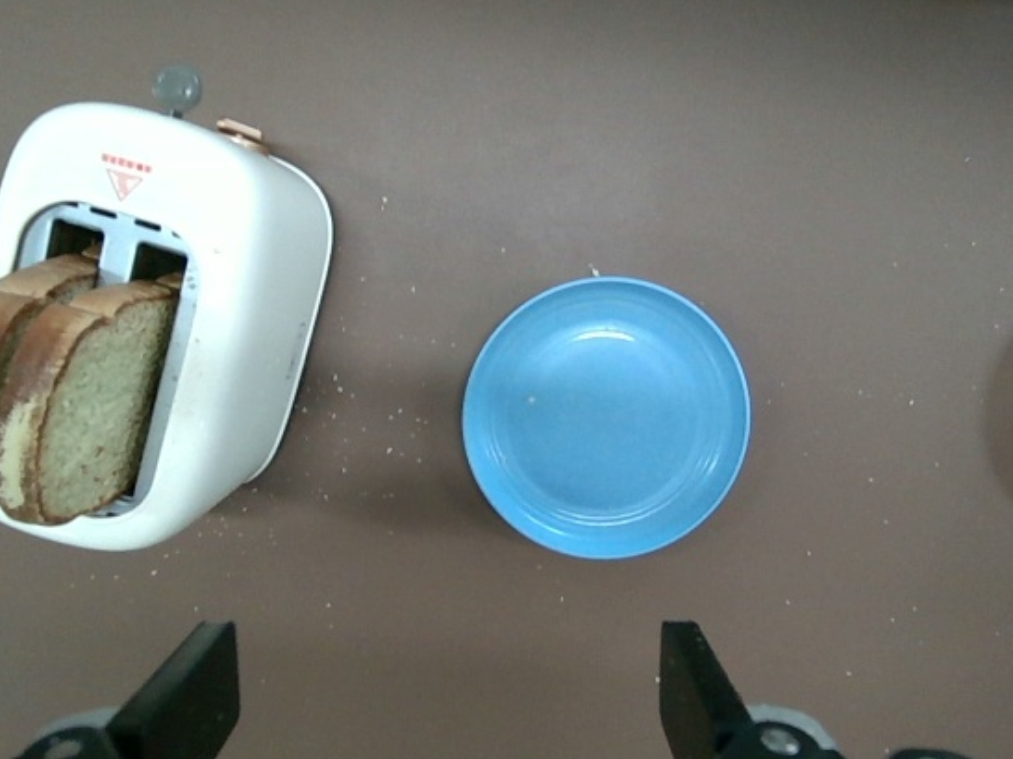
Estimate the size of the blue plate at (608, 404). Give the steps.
True span ≈ 19.7 cm
Opposite edges: (463, 418), (749, 418)
Apparent span = 749 − 463 = 286 px
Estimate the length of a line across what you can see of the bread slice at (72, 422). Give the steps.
True span ≈ 10.4 cm
Opposite edges: (49, 523), (104, 287)
Apparent span = √((104 − 49)² + (523 − 287)²) = 242 px
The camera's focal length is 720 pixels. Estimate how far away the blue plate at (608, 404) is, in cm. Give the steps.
Depth = focal length × true span ÷ apparent span = 720 × 19.7 ÷ 286 = 49.6 cm
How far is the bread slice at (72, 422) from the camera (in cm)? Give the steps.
Depth = focal length × true span ÷ apparent span = 720 × 10.4 ÷ 242 = 30.9 cm
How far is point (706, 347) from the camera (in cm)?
49.5
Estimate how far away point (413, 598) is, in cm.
53.5
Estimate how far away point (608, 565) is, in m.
0.534
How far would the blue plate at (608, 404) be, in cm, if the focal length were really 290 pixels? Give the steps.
Depth = focal length × true span ÷ apparent span = 290 × 19.7 ÷ 286 = 20.0 cm
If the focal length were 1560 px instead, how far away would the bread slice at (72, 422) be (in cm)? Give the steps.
Depth = focal length × true span ÷ apparent span = 1560 × 10.4 ÷ 242 = 67.0 cm
